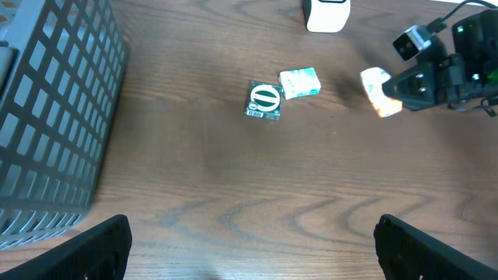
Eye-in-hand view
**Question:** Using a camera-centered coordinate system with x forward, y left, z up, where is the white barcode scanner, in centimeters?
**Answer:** [53.7, -15.9, 27.5]

